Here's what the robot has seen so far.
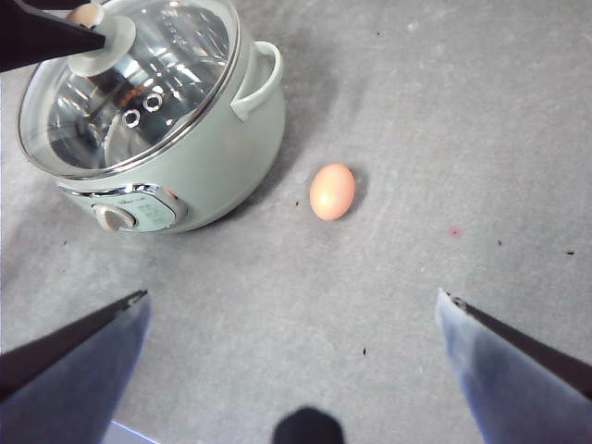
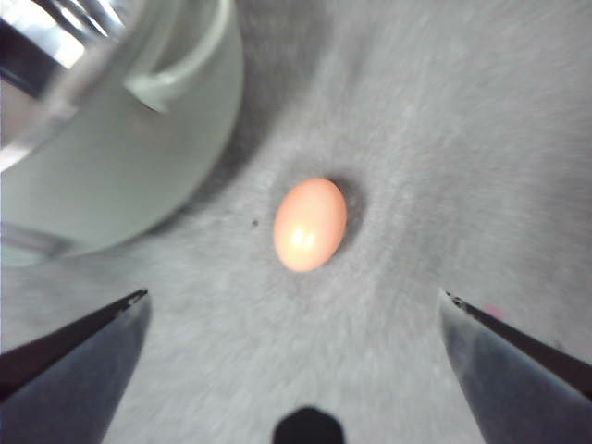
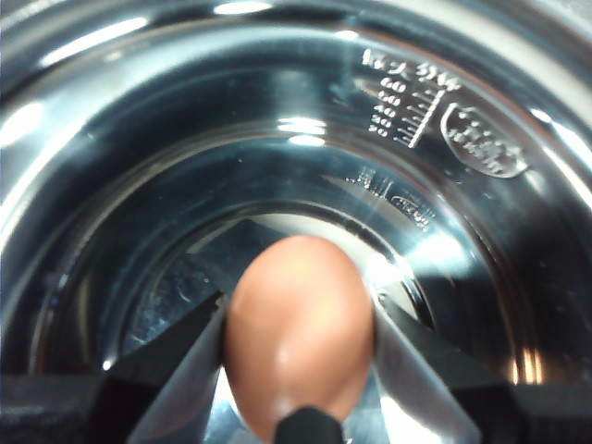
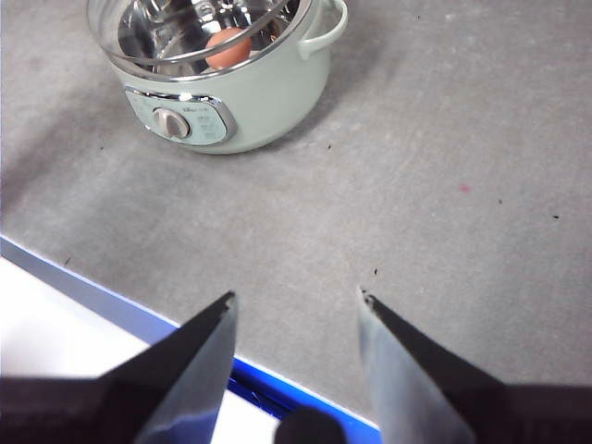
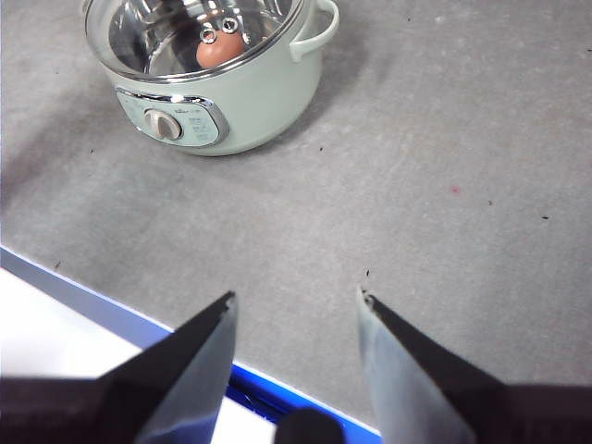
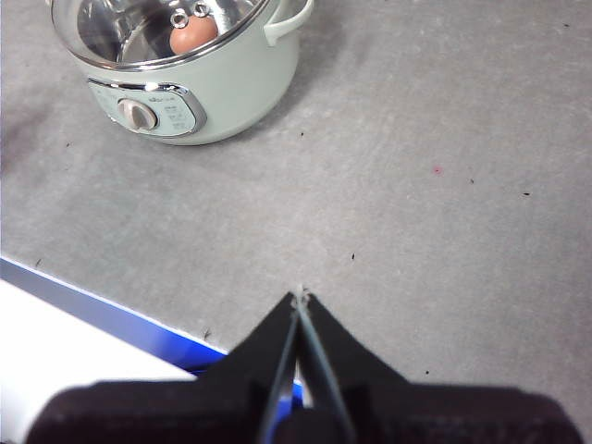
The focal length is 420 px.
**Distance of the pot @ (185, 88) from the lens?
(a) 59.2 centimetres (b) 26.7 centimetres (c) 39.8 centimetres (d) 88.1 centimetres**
(c) 39.8 centimetres

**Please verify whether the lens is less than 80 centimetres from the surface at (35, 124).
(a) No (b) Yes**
(b) Yes

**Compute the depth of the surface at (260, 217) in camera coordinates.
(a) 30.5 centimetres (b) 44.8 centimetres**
(b) 44.8 centimetres

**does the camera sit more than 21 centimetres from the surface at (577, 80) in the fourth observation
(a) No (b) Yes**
(b) Yes

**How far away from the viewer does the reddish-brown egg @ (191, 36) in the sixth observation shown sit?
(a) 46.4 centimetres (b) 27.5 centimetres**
(a) 46.4 centimetres

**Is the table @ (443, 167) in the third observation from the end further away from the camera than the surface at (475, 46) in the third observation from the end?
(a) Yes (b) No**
(b) No

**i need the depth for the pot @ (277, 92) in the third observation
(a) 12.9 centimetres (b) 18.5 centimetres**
(a) 12.9 centimetres

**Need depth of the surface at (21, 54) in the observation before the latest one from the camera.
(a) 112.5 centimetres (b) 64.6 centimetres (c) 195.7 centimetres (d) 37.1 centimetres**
(b) 64.6 centimetres

